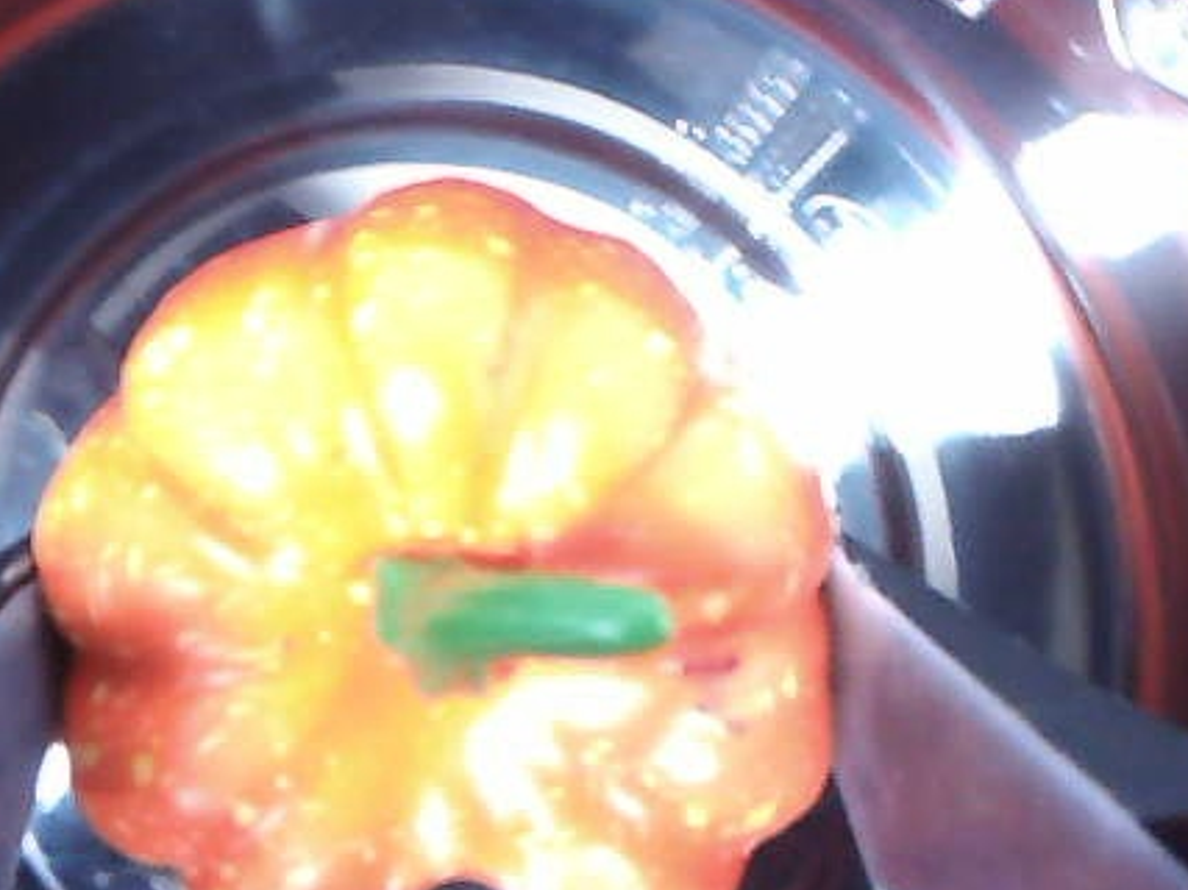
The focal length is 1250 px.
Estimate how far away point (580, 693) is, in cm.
11.4
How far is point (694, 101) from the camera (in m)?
0.18
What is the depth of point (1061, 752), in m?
0.09
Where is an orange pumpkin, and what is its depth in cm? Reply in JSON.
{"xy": [435, 627], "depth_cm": 10.5}
